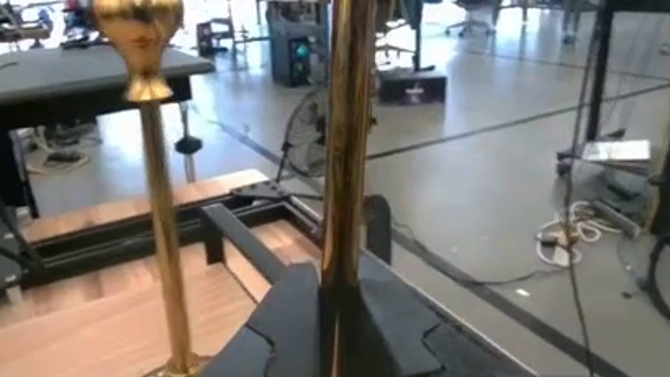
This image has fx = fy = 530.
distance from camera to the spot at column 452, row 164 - 3.3 m
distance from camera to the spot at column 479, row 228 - 2.5 m
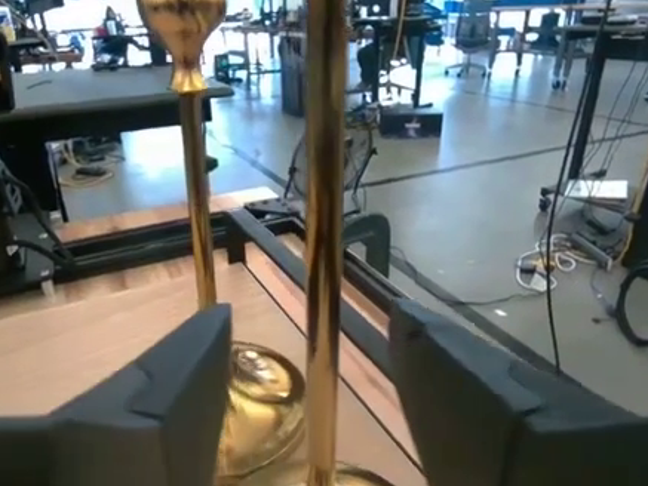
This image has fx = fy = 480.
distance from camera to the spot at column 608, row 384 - 1.7 m
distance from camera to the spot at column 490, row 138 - 4.4 m
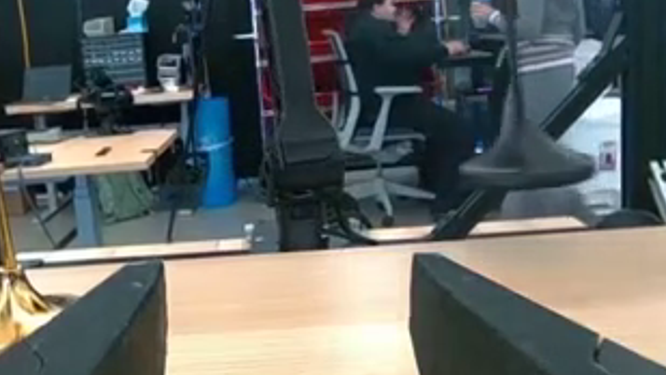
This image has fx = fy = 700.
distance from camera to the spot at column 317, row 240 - 0.8 m
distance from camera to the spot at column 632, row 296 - 0.3 m
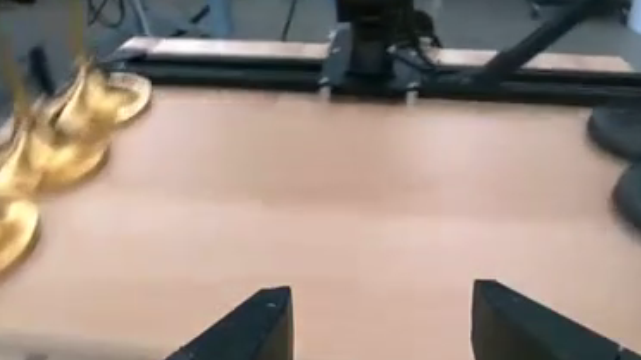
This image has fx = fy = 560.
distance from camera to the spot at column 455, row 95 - 0.7 m
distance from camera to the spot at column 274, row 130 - 0.3 m
